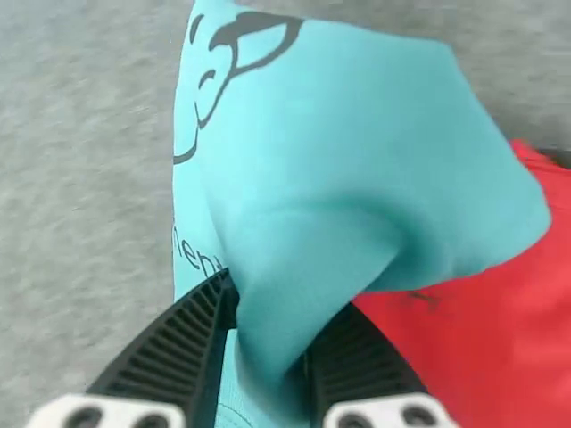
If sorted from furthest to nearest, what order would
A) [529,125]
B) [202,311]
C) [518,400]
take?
[529,125] > [518,400] > [202,311]

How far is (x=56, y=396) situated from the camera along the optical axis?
0.298 m

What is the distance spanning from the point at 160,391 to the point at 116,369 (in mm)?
11

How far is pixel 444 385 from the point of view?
21.2cm

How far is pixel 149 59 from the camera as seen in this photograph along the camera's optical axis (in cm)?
31.7

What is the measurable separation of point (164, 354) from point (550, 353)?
0.651 ft

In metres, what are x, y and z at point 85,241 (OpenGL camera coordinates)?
(-0.159, -0.020, -0.307)

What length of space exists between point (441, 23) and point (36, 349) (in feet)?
1.282

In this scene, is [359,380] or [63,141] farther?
[63,141]

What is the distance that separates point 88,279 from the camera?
0.304 metres

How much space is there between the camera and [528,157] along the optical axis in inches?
8.67

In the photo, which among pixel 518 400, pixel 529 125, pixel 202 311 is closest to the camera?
pixel 202 311

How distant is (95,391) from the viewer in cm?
7.8

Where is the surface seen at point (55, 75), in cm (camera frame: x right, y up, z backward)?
(-19.0, 11.1, -32.2)

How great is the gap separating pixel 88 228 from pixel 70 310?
63mm

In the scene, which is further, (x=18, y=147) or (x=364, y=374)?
(x=18, y=147)

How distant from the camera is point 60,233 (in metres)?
0.309

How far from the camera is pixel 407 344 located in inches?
8.82

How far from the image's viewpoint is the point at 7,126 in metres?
0.320

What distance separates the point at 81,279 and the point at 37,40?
0.198 m

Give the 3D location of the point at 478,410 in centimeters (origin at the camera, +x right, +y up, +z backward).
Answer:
(9.4, -10.0, -20.5)

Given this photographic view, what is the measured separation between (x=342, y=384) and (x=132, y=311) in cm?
25.4

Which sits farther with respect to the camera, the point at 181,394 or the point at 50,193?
the point at 50,193
